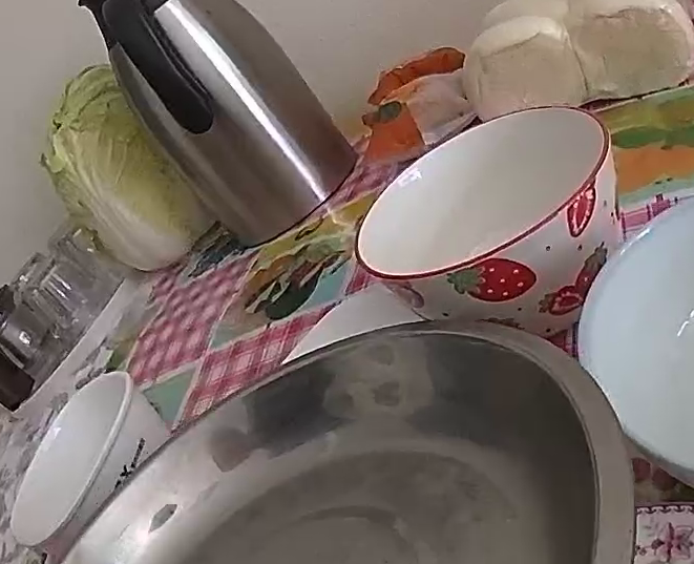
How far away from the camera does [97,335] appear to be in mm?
660

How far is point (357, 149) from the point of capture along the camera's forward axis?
1.898 feet

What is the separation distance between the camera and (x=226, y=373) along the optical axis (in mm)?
411

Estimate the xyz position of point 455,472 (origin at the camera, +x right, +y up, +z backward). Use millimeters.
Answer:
(33, -58, -189)

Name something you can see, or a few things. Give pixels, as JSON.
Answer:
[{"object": "strawberry bowl", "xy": [493, 227]}]

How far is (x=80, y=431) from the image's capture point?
38.9cm

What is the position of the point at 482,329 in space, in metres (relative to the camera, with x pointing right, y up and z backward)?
(0.041, -0.014, -0.191)

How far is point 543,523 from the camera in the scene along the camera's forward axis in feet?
0.49

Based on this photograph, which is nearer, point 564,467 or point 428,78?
point 564,467

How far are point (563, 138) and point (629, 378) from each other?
0.494 feet

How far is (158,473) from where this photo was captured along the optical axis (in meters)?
0.26

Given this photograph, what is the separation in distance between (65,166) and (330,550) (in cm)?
48.2

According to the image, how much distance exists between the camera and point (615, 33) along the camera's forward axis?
0.34 m

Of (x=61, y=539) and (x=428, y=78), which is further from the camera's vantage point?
(x=428, y=78)

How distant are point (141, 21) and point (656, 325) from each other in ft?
1.25

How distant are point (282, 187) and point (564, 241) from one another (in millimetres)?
331

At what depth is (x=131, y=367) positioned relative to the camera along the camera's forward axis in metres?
0.53

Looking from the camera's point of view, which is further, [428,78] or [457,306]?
[428,78]
